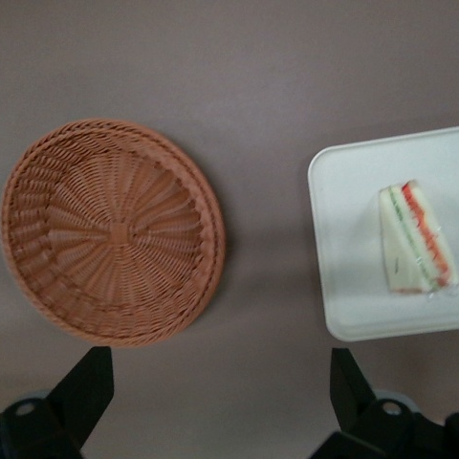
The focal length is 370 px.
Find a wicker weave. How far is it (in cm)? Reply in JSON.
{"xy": [112, 227], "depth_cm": 49.9}
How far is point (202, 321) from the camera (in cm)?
53.6
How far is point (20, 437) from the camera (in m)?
0.092
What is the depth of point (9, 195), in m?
0.460
